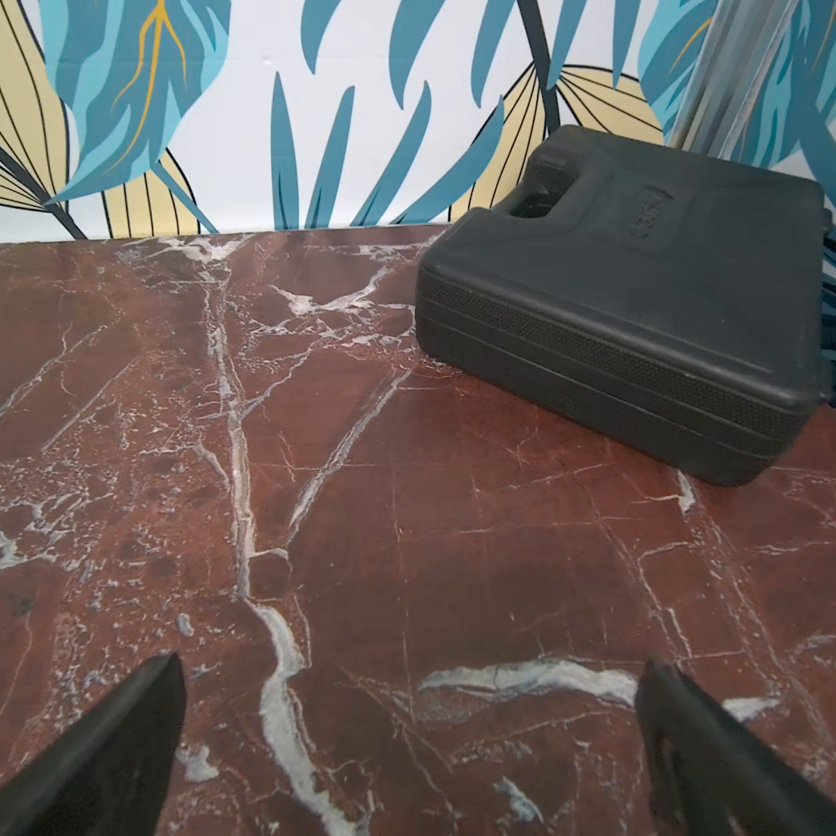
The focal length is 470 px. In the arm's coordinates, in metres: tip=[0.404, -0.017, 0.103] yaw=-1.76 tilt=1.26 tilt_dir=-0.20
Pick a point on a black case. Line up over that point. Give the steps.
Black case: at (628, 305)
Spot straight below the gripper: (399, 773)
Error right in the picture ≈ 0.107 m
Error up in the picture ≈ 0.162 m
Picture right, in the arm's axes = (cos(yaw), sin(yaw)) = (cos(-1.76), sin(-1.76)) = (-0.188, -0.982)
Picture up, in the arm's axes = (-sin(yaw), cos(yaw)) = (0.982, -0.188)
Move = error right × picture right + error up × picture up = 0.107 × (-0.188, -0.982) + 0.162 × (0.982, -0.188) = (0.139, -0.136) m
New position = tip + move = (0.404, -0.017) + (0.139, -0.136) = (0.543, -0.153) m
Length of the move = √(0.139² + (-0.136)²) = 0.194 m
Lined up before the move (within 0.02 m)? 0.194 ≥ 0.02, so no
